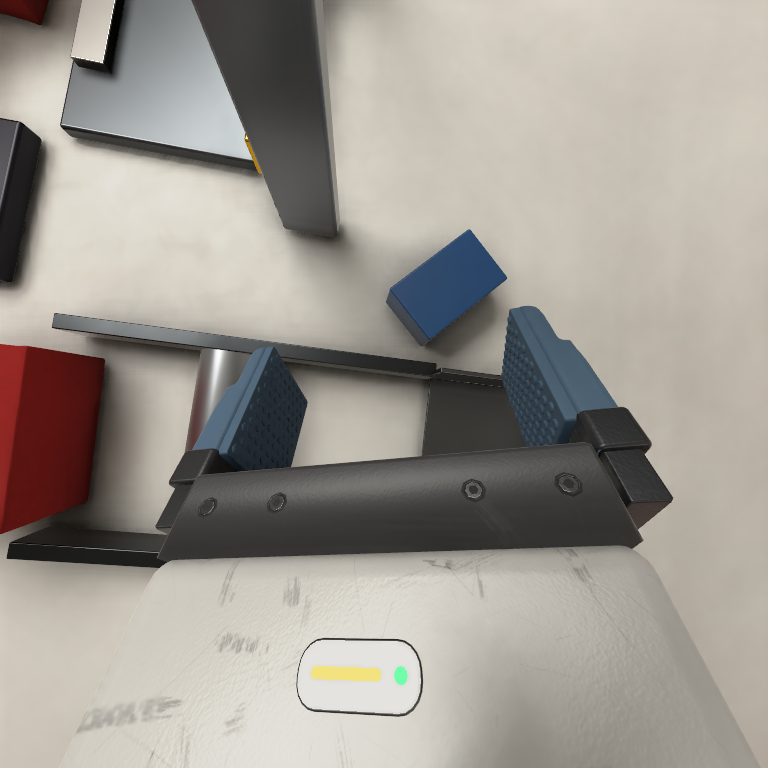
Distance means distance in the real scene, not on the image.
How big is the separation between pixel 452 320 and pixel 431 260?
0.054 metres

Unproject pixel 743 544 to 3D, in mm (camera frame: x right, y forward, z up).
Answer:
(369, 302, -165)

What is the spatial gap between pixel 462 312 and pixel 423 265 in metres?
0.051

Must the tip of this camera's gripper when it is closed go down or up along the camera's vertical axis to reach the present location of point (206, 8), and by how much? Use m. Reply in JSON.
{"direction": "up", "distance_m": 0.141}

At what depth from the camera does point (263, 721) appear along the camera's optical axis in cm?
4.2

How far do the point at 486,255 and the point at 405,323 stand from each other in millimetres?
90

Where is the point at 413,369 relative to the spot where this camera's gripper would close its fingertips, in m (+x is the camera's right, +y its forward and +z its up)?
(0.021, 0.118, 0.003)

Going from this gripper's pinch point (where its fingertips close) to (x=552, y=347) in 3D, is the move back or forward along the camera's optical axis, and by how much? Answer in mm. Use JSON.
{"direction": "back", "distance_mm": 40}

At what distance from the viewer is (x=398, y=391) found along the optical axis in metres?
0.275

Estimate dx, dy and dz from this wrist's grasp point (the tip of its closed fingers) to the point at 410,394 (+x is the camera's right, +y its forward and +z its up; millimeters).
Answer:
(21, 145, -19)

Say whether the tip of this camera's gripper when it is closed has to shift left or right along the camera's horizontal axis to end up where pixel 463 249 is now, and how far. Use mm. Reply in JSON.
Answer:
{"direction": "right", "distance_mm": 64}

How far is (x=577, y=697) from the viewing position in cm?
3.8

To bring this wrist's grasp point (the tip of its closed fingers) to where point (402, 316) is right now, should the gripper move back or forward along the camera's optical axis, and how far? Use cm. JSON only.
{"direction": "forward", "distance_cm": 13.2}

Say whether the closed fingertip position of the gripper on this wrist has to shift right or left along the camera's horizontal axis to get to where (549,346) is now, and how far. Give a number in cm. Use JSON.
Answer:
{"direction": "right", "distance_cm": 4.7}

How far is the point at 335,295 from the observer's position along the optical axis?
0.899ft

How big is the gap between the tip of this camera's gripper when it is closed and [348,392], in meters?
0.145

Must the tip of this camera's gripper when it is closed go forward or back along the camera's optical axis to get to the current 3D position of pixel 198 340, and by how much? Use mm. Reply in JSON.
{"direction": "forward", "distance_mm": 102}

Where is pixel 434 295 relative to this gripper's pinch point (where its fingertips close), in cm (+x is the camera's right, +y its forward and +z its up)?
(3.9, 11.6, 6.5)

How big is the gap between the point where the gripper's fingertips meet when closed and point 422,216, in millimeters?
222

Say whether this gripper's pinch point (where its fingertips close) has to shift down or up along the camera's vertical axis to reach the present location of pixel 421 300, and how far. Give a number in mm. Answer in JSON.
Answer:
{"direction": "up", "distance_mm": 60}
